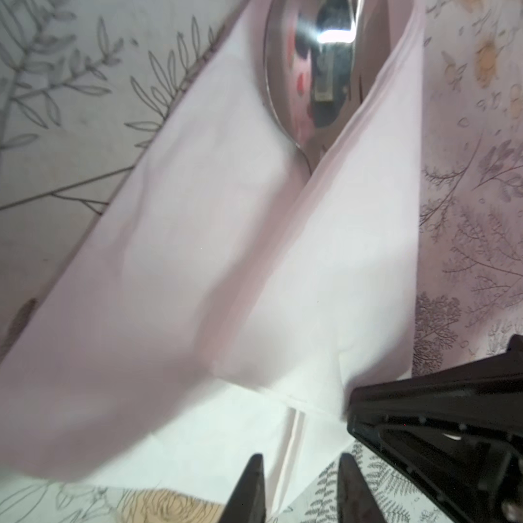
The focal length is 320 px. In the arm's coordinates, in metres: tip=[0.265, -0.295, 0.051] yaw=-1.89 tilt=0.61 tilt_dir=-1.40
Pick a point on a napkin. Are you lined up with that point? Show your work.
Napkin: at (158, 298)
Where the gripper would land, going straight down: (246, 405)
Error right in the picture ~ -0.029 m
Error up in the picture ~ 0.044 m
Picture right, in the arm's axes = (cos(yaw), sin(yaw)) = (cos(-1.89), sin(-1.89)) = (-0.314, -0.949)
Picture up, in the arm's axes = (-sin(yaw), cos(yaw)) = (0.949, -0.314)
Move = error right * picture right + error up * picture up = -0.029 * (-0.314, -0.949) + 0.044 * (0.949, -0.314) = (0.051, 0.014) m
New position = tip + move = (0.265, -0.295) + (0.051, 0.014) = (0.316, -0.281) m
Distance to move = sqrt(0.051**2 + 0.014**2) = 0.053 m
Lined up (within 0.02 m)? 0.053 >= 0.02, so no
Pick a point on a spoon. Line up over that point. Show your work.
Spoon: at (309, 55)
Where the gripper would land, going straight down: (246, 405)
Error right in the picture ~ 0.021 m
Error up in the picture ~ 0.117 m
Picture right, in the arm's axes = (cos(yaw), sin(yaw)) = (cos(-1.89), sin(-1.89)) = (-0.314, -0.949)
Picture up, in the arm's axes = (-sin(yaw), cos(yaw)) = (0.949, -0.314)
Move = error right * picture right + error up * picture up = 0.021 * (-0.314, -0.949) + 0.117 * (0.949, -0.314) = (0.104, -0.057) m
New position = tip + move = (0.265, -0.295) + (0.104, -0.057) = (0.369, -0.352) m
Distance to move = sqrt(0.104**2 + (-0.057)**2) = 0.119 m
Lined up already (within 0.02 m)? 0.119 >= 0.02, so no
